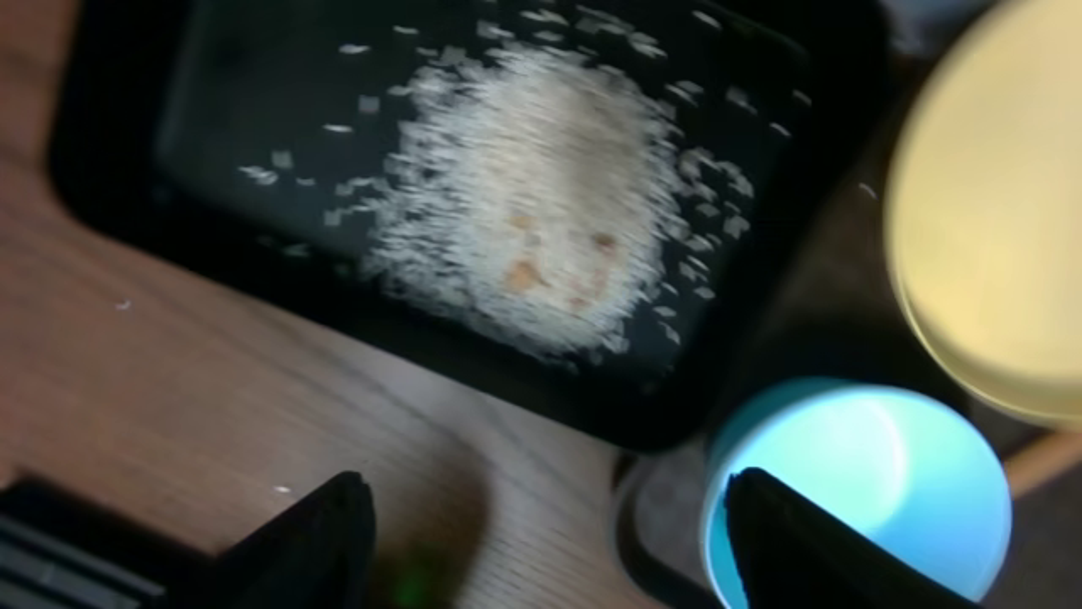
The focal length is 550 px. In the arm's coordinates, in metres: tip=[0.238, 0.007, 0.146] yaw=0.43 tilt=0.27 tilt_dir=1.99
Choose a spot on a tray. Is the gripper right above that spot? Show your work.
Tray: at (208, 83)
Going straight down, the gripper lands at: (541, 317)
Error right in the image ≈ -0.143 m
Error up in the image ≈ 0.099 m
Image right, in the arm's axes = (cos(yaw), sin(yaw)) = (cos(0.43), sin(0.43)) = (0.909, 0.417)
Image up, in the arm's axes = (-sin(yaw), cos(yaw)) = (-0.417, 0.909)
Move = error right × image right + error up × image up = -0.143 × (0.909, 0.417) + 0.099 × (-0.417, 0.909) = (-0.171, 0.030) m
New position = tip + move = (0.238, 0.007) + (-0.171, 0.030) = (0.067, 0.037) m
Distance to move = √((-0.171)² + 0.030²) = 0.174 m
Lined up (within 0.02 m)? 0.174 ≥ 0.02, so no
